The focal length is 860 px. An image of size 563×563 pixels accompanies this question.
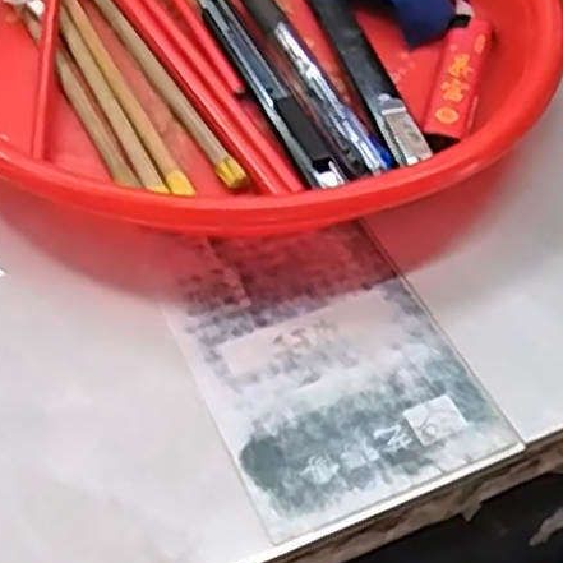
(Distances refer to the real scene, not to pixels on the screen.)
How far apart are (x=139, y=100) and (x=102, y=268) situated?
0.081 meters

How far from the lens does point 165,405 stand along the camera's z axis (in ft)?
0.850

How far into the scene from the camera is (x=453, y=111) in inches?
12.98

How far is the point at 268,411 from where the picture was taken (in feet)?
0.851

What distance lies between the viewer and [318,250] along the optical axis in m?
0.301

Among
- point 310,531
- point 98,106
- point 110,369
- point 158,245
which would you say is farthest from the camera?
point 98,106

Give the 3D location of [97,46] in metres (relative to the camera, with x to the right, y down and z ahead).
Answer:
(-0.075, -0.097, 0.348)

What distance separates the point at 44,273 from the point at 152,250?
37 millimetres

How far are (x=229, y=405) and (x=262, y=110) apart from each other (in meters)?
0.125

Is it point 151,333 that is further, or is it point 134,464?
point 151,333

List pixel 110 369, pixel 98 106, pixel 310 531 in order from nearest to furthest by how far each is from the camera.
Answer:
pixel 310 531 → pixel 110 369 → pixel 98 106

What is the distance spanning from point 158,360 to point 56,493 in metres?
0.052

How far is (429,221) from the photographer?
1.017 feet

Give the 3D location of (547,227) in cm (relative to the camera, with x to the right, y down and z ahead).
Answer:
(9.4, -1.9, 31.3)

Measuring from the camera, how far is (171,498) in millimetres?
241

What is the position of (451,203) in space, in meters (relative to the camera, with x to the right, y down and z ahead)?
(0.061, -0.028, 0.315)

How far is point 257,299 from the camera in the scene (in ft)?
0.939

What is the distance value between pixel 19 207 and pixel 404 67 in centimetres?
16.6

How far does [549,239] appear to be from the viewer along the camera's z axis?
0.310 meters

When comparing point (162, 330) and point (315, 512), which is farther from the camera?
point (162, 330)

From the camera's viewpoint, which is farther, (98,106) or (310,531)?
(98,106)

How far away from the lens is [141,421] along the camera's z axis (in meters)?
0.255

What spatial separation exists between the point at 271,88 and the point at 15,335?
0.137 meters
